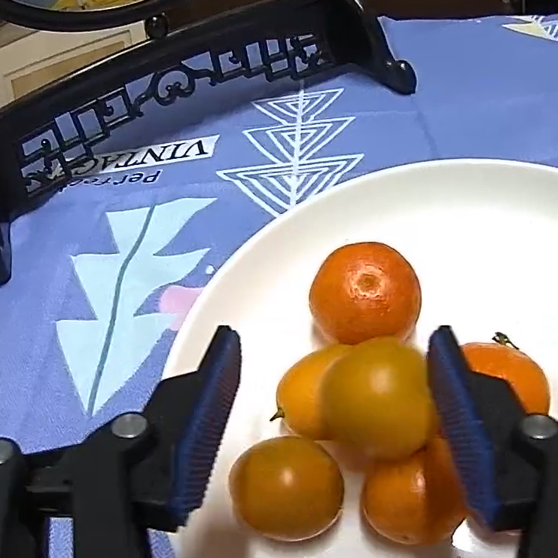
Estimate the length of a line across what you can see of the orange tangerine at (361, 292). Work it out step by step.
Actual span ≈ 4.4 cm
Opposite edges: (309, 299), (419, 285)
Apparent span = √((419 - 309)² + (299 - 285)²) = 111 px
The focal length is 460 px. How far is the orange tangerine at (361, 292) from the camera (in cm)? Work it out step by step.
Depth = focal length × actual span / apparent span = 460 × 4.4 / 111 = 18.2 cm
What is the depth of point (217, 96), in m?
0.397
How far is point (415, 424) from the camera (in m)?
0.120
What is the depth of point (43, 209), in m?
0.333
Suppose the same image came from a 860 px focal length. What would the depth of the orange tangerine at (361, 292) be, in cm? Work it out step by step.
Depth = focal length × actual span / apparent span = 860 × 4.4 / 111 = 34.1 cm
